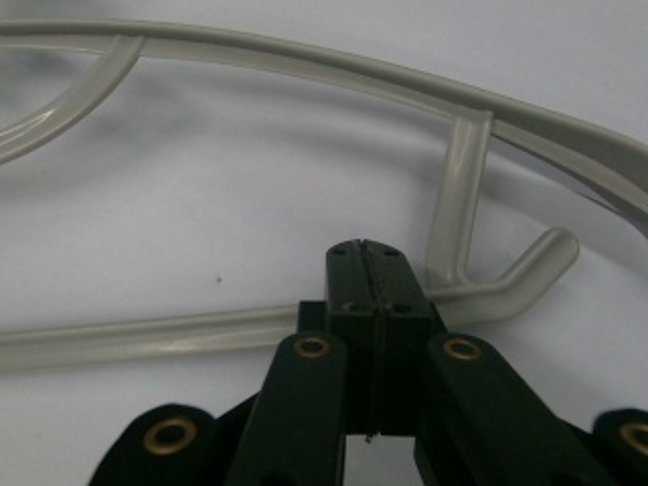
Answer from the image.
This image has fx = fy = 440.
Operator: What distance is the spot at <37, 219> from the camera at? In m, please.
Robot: I'd say 0.139 metres.
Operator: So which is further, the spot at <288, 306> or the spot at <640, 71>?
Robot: The spot at <640, 71> is further.
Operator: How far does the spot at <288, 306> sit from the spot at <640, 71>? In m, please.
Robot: Just about 0.147 metres.
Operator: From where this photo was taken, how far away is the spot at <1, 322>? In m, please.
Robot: Estimated at 0.126 metres.
